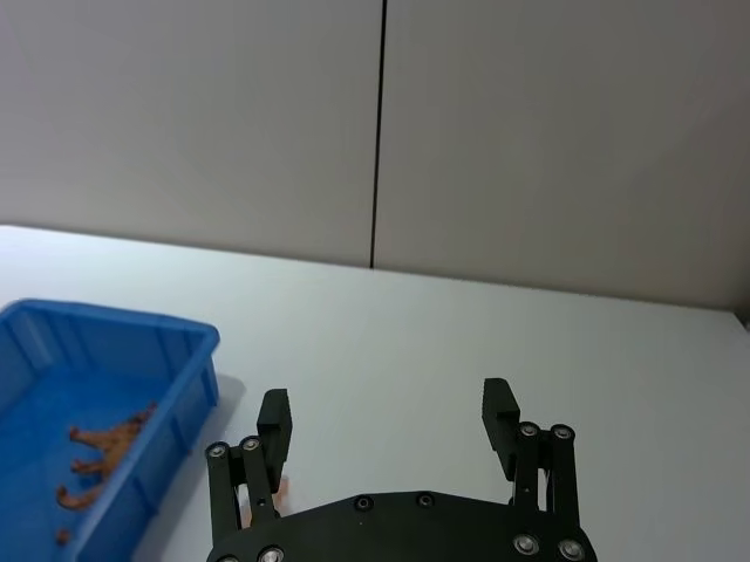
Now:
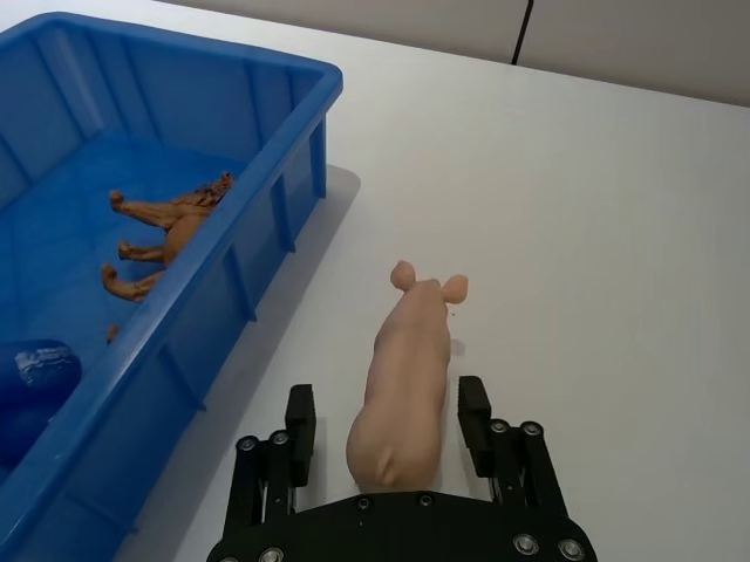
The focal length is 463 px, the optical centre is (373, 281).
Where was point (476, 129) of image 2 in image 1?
[334, 329]
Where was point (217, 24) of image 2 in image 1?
[144, 254]
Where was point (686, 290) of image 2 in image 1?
[465, 446]
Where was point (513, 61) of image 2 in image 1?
[371, 264]
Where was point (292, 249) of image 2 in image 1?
[188, 453]
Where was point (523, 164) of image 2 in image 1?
[364, 356]
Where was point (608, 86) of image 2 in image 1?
[434, 278]
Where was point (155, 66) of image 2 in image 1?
[93, 329]
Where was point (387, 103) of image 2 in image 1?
[270, 314]
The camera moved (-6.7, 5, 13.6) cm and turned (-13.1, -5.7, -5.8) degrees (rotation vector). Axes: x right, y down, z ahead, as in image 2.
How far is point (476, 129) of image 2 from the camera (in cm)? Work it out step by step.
Match in image 1: (334, 329)
Lens distortion: small
Without the rotation = (334, 329) rotated by (13.1, 5.7, 5.8) degrees = (381, 221)
Shift in x = 381 - 476 = -95 px
Pixels from centre = 381 - 373 = 8 px
Depth = (focal length * move right - pixels from centre * move ahead) / shift = (463 * (-6.7) - 8 * 13.6) / (-95) = (-3102.1 - 108.8) / (-95) = -3210.9 / (-95) = 33.8 cm
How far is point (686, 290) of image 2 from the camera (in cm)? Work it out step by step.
Match in image 1: (465, 446)
Lens distortion: small
Without the rotation = (465, 446) rotated by (13.1, 5.7, 5.8) degrees = (496, 347)
Shift in x = 496 - 686 = -190 px
Pixels from centre = 496 - 373 = 123 px
Depth = (focal length * move right - pixels from centre * move ahead) / shift = (463 * (-6.7) - 123 * 13.6) / (-190) = (-3102.1 - 1672.8) / (-190) = -4774.9 / (-190) = 25.1 cm
